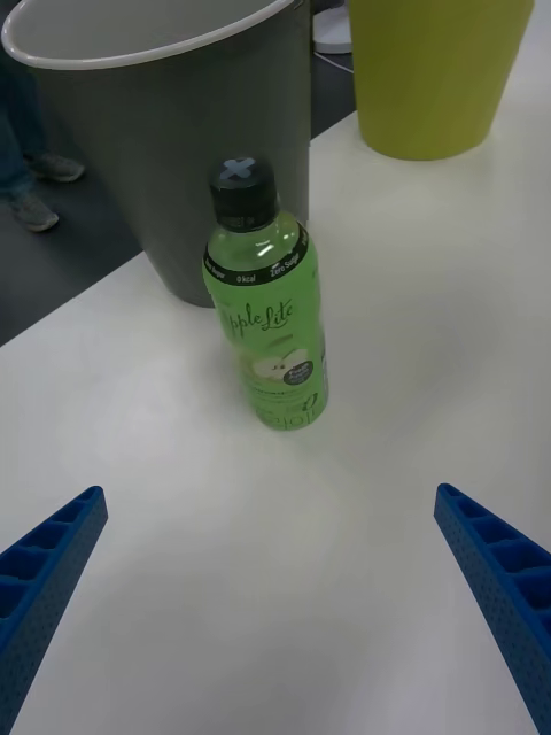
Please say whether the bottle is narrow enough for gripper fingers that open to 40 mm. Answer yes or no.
No
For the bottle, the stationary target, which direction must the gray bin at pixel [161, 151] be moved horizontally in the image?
Right
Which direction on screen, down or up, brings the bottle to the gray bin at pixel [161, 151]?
Up
